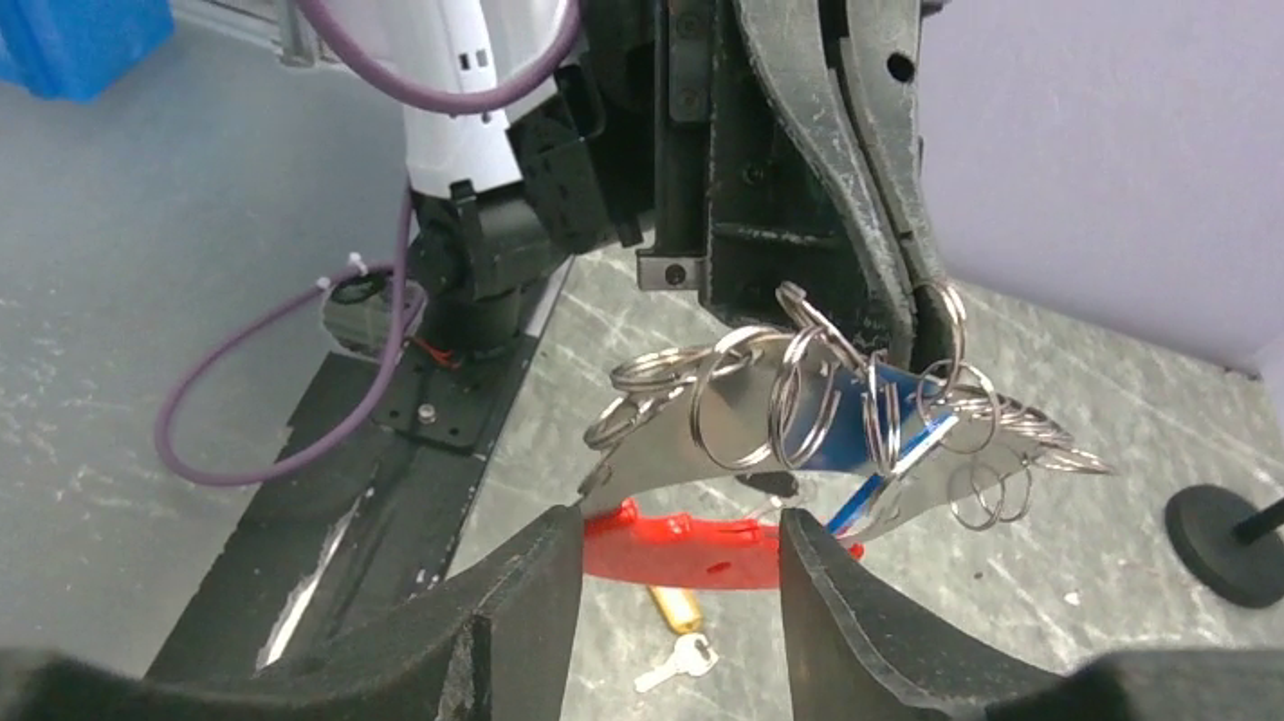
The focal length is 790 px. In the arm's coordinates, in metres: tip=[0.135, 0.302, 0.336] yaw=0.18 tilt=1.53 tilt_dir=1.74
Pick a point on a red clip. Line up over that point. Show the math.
Red clip: at (678, 550)
Spot straight below the gripper: (663, 553)
Error right in the picture ≈ 0.003 m
Error up in the picture ≈ 0.002 m
Picture right, in the arm's axes = (cos(yaw), sin(yaw)) = (cos(0.18), sin(0.18)) = (0.984, 0.179)
Picture up, in the arm's axes = (-sin(yaw), cos(yaw)) = (-0.179, 0.984)
Move = error right * picture right + error up * picture up = 0.003 * (0.984, 0.179) + 0.002 * (-0.179, 0.984) = (0.003, 0.003) m
New position = tip + move = (0.135, 0.302) + (0.003, 0.003) = (0.138, 0.305) m
Length of the move = sqrt(0.003^2 + 0.003^2) = 0.004 m
Lined up already (within 0.02 m)? 0.004 < 0.02, so yes
